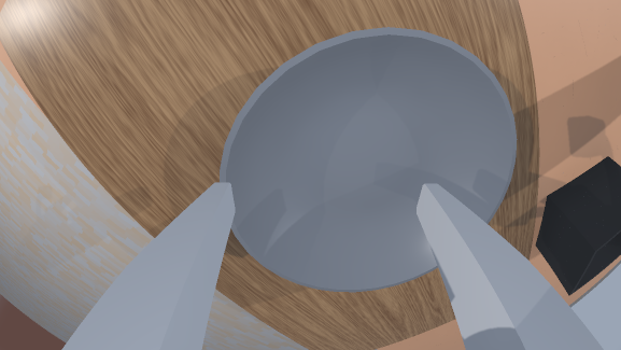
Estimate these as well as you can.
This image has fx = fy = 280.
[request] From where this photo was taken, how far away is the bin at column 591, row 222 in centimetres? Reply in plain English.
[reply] The distance from the camera to the bin at column 591, row 222 comes out to 15.2 cm.
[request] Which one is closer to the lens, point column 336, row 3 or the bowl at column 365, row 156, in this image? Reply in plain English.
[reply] Looking at point column 336, row 3 and the bowl at column 365, row 156, what sits nearer the lens is point column 336, row 3.
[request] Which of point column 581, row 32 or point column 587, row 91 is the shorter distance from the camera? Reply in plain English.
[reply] In this photo, of point column 581, row 32 and point column 587, row 91, the one closer to the camera is point column 581, row 32.
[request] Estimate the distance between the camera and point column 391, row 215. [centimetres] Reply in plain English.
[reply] From the viewpoint of this photo, point column 391, row 215 is 18.8 cm away.
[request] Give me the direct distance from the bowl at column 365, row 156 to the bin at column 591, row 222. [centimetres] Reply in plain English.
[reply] The direct distance between the bowl at column 365, row 156 and the bin at column 591, row 222 works out to 22.5 cm.
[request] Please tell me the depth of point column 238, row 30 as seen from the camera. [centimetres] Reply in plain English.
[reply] Point column 238, row 30 lies at roughly 12.3 cm from the camera.
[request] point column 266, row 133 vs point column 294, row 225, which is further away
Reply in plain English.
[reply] Ranking point column 266, row 133 and point column 294, row 225 by depth, the farther comes out as point column 294, row 225.
